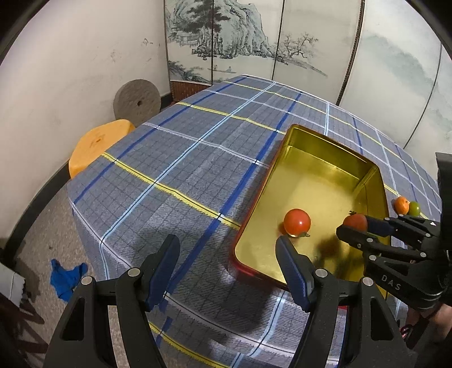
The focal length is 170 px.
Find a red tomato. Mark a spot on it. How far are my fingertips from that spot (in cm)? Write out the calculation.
Where the fingertips would meet: at (226, 236), depth ≈ 13.1 cm
Red tomato: at (297, 221), depth ≈ 17.4 cm
Forward = object depth - fingertip depth = 17.4 - 13.1 = 4.3 cm
Right of the fingertips ≈ 7.7 cm
Down from the fingertips ≈ -0.2 cm
Straight-line distance = sqrt(forward^2 + right^2 + down^2) = sqrt(4.3^2 + 7.7^2 + (-0.2)^2) = 8.8 cm
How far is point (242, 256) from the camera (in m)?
0.17
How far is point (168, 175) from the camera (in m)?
0.24
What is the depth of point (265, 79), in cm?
54.7
